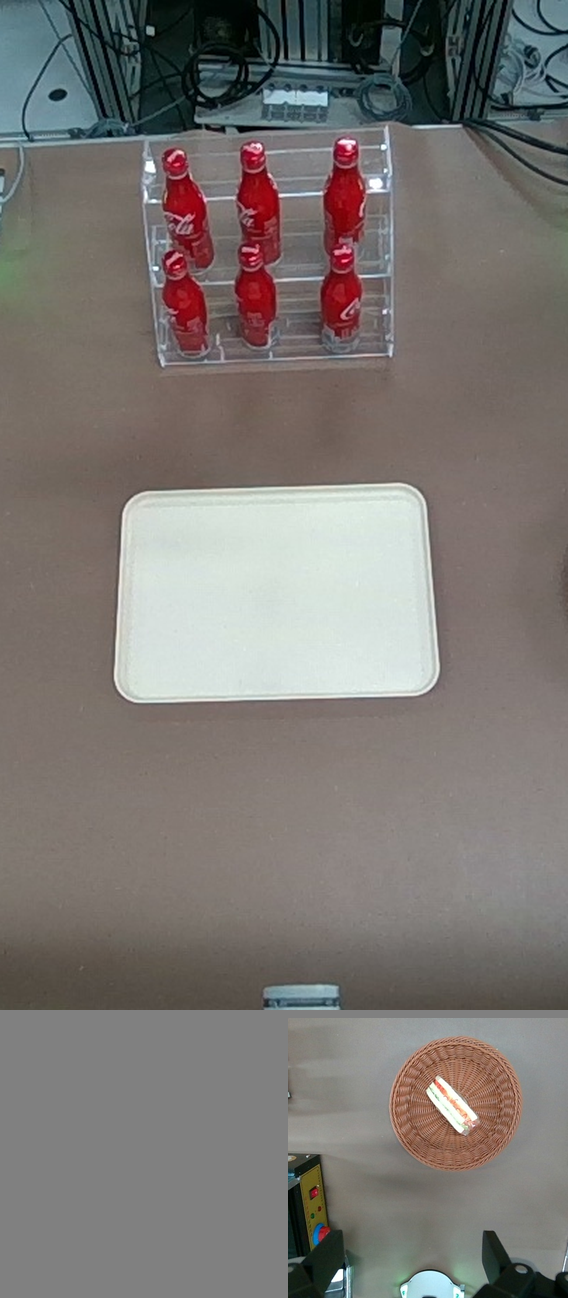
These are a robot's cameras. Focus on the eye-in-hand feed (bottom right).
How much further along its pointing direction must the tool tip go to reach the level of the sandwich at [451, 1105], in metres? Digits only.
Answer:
0.343
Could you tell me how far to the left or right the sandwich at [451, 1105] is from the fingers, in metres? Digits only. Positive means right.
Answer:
0.054
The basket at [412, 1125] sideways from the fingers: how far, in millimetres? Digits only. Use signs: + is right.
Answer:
-34
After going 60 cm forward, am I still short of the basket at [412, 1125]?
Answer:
nope
